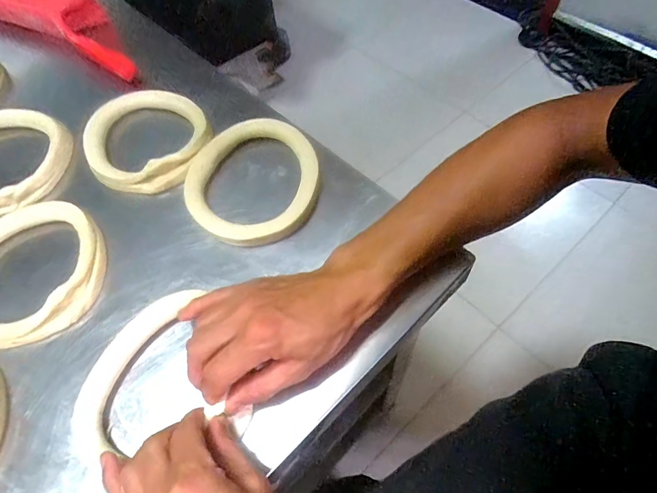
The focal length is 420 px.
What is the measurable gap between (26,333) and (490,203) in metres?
0.424

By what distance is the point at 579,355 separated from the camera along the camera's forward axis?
1.181 metres

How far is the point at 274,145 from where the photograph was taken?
47.2cm

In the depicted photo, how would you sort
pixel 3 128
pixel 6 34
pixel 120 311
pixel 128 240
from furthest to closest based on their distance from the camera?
pixel 6 34, pixel 3 128, pixel 128 240, pixel 120 311

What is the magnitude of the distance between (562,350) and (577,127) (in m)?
1.066

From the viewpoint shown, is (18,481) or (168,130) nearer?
(18,481)

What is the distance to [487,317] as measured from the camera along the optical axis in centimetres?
118.8

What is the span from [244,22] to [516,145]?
4.352ft

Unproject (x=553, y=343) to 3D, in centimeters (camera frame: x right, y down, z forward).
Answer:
(64.3, 27.8, 119.6)

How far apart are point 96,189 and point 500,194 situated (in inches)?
17.14

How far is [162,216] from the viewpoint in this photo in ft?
1.479

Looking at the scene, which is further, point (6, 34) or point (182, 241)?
point (6, 34)

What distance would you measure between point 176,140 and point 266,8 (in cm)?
114.9

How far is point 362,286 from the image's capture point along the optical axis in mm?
324

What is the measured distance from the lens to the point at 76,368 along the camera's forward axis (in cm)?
37.0

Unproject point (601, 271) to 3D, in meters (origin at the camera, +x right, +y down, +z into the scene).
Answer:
(0.757, 0.069, 1.159)

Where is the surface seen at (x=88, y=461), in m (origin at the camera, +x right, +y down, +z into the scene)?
(-0.186, 0.166, 0.323)

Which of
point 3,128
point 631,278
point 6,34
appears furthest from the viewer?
point 631,278

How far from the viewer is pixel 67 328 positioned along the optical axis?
1.255 feet

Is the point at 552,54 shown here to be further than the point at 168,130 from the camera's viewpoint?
Yes

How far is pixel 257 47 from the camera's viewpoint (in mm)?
1530

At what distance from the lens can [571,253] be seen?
1.159m

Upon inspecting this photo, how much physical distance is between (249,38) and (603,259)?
52.25 inches
